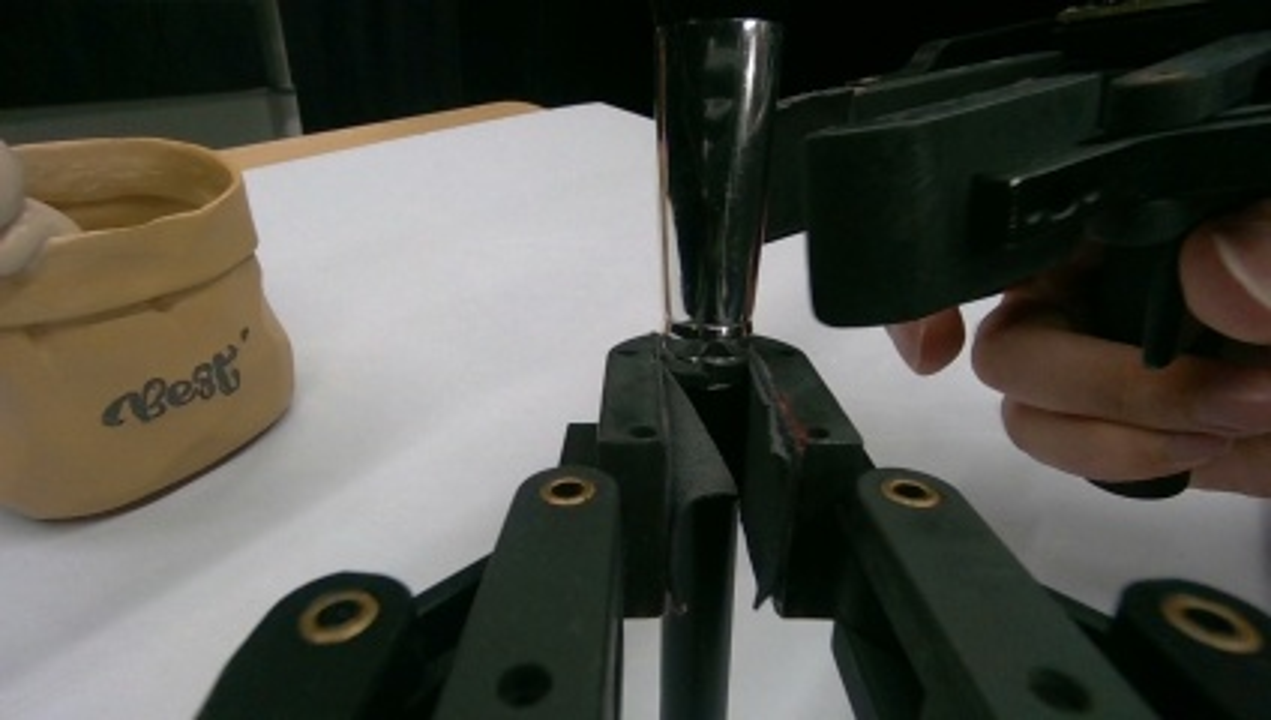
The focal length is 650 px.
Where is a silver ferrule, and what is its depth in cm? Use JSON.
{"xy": [717, 52], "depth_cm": 8.2}
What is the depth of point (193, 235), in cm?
15.9
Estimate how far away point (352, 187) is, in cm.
37.1
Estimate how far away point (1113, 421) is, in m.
0.160
